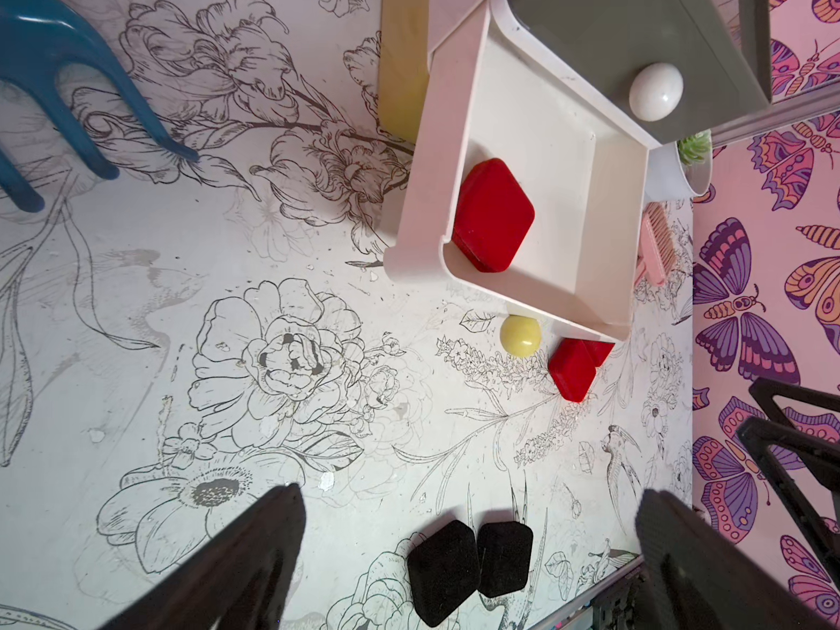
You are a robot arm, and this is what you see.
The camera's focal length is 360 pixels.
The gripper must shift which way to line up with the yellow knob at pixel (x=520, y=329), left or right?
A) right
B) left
A) right
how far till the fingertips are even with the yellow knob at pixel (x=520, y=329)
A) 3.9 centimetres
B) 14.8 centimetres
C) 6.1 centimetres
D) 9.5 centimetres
B) 14.8 centimetres
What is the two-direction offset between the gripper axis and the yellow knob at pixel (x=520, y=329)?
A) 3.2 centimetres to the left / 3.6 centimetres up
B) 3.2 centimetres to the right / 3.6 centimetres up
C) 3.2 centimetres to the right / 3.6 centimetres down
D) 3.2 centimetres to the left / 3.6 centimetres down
C) 3.2 centimetres to the right / 3.6 centimetres down
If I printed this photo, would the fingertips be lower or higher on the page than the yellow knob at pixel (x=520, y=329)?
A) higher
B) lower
B) lower
